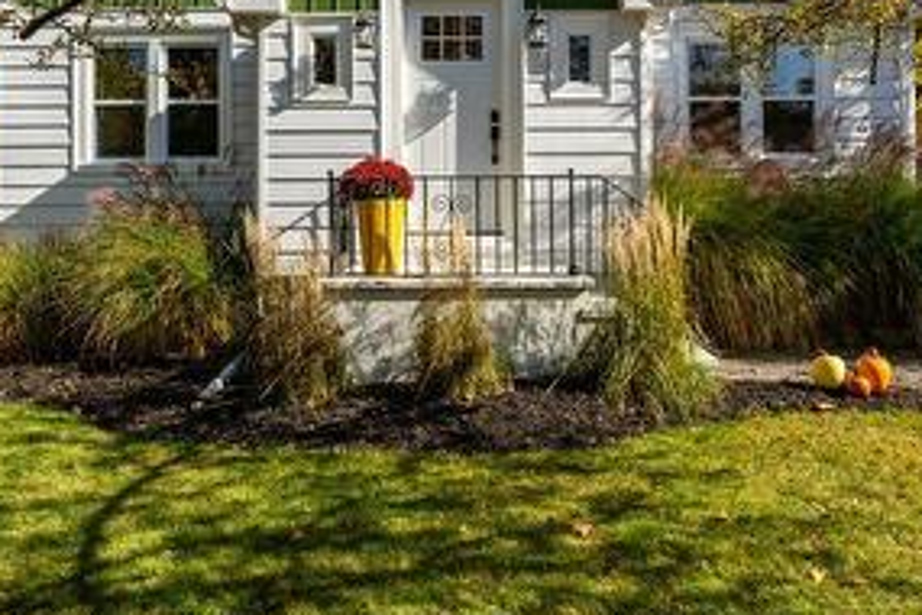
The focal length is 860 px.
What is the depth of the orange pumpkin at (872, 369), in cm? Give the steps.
Edges: (872, 347), (872, 396)
Actual span ≈ 36.5 cm
Span in the image = 396 − 347 = 49 px
Distance from the camera = focal length × actual span / span in the image = 860 × 36.5 / 49 = 640.6 cm
